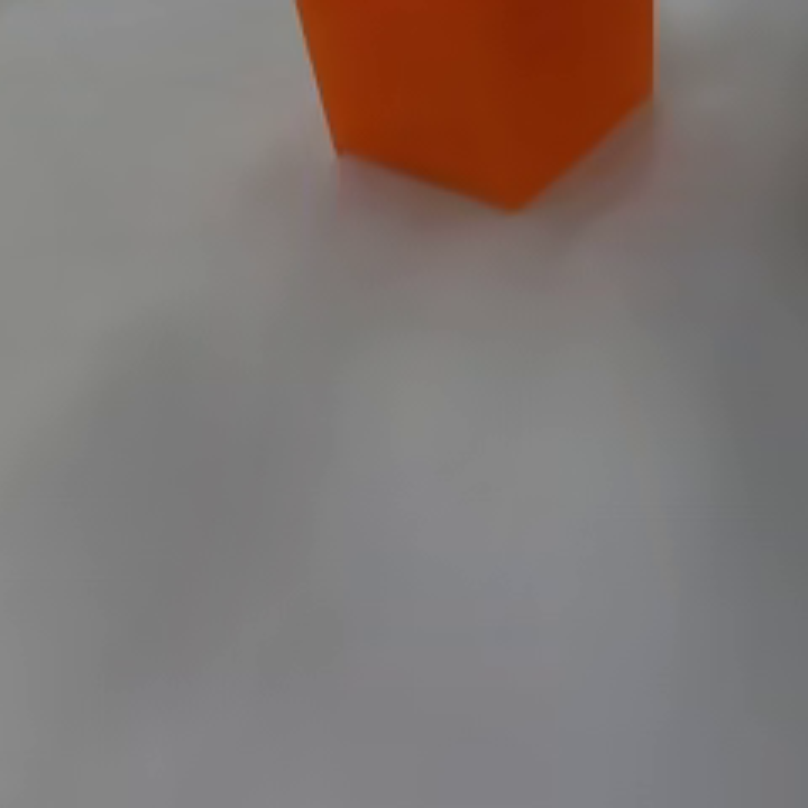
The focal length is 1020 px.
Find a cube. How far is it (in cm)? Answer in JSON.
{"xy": [479, 95], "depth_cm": 14.9}
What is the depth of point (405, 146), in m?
0.17
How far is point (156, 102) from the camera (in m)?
0.20
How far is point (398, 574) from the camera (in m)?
0.12
